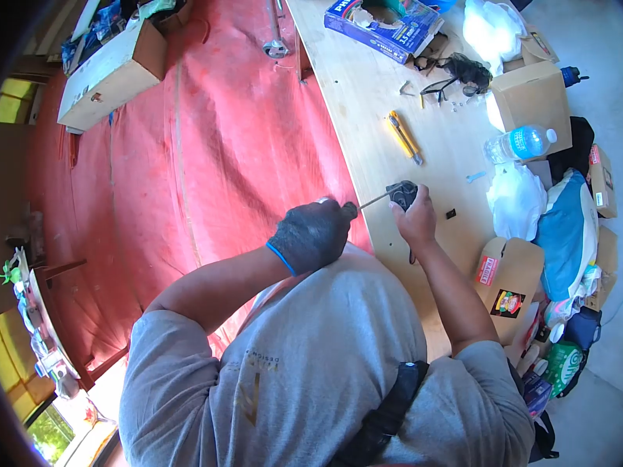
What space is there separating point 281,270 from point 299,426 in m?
0.218

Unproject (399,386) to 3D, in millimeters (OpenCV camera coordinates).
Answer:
(83, 153, 190)

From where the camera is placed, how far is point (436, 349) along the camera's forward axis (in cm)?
58.9

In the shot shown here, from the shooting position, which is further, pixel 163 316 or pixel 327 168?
pixel 327 168

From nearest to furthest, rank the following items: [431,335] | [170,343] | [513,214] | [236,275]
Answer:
[170,343], [236,275], [513,214], [431,335]

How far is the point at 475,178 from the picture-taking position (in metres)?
0.536

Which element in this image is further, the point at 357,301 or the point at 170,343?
the point at 357,301

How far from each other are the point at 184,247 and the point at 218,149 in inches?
24.33

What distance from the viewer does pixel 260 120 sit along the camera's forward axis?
1204 millimetres

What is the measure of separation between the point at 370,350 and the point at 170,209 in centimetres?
145.7

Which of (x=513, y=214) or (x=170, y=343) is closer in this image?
(x=170, y=343)

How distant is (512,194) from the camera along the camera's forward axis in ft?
1.441

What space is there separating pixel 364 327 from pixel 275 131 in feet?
3.926

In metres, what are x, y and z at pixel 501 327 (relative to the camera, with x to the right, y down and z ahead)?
(0.533, 0.271, 0.481)

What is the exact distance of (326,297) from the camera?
0.300m

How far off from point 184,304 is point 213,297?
0.144 feet

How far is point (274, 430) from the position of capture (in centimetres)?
13.6

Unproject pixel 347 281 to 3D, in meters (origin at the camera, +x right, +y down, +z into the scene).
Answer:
(0.050, 0.068, 0.330)

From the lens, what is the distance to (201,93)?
46.53 inches

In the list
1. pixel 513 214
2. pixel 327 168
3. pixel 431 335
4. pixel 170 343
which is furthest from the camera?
pixel 327 168

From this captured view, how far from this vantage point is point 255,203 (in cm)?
129.1

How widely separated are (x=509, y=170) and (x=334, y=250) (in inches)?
21.05

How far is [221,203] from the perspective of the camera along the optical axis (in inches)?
48.62
